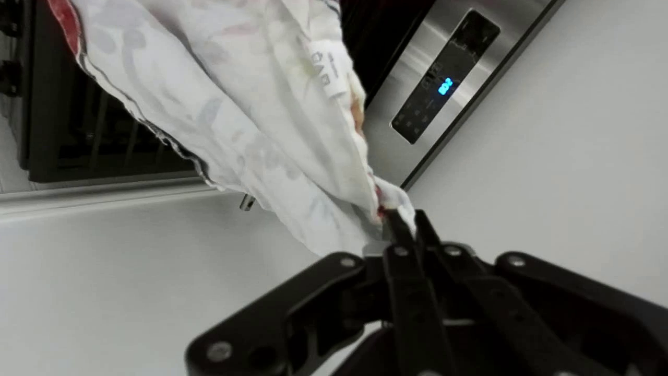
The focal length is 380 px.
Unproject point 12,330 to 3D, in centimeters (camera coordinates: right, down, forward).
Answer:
(-43.5, 18.7, 51.4)

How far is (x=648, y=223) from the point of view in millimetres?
607

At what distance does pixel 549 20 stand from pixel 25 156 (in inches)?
32.82

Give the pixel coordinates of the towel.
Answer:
[250, 114]

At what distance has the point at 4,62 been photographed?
537 mm

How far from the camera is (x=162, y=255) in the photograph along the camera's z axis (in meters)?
0.695

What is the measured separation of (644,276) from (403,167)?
435 mm

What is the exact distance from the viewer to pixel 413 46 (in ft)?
2.347

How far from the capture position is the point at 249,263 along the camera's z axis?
0.768m

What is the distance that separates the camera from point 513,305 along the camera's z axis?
0.305ft

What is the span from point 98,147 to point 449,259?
63.1 centimetres

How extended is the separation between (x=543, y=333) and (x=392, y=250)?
0.178ft

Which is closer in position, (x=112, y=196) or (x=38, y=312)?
(x=38, y=312)

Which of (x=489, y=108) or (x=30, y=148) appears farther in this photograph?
(x=489, y=108)

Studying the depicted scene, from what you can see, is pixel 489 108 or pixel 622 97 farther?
pixel 489 108

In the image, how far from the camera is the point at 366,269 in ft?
0.404

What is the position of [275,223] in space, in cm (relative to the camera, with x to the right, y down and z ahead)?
(-14.0, 7.5, 88.1)

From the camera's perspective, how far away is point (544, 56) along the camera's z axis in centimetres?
65.5
